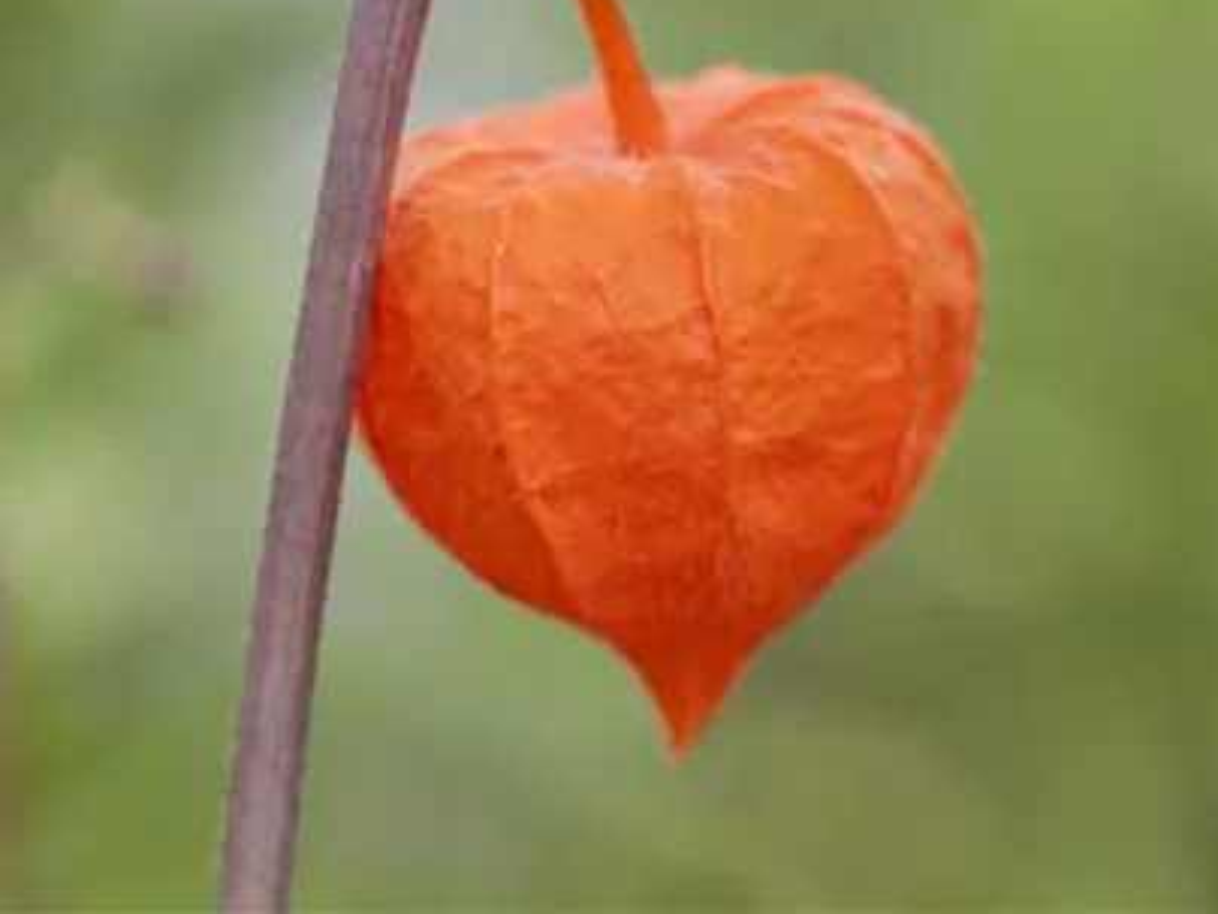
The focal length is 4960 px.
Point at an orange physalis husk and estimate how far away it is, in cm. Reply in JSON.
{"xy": [667, 345], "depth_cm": 38.9}
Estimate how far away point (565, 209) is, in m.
0.399
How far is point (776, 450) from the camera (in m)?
0.395
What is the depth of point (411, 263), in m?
0.395
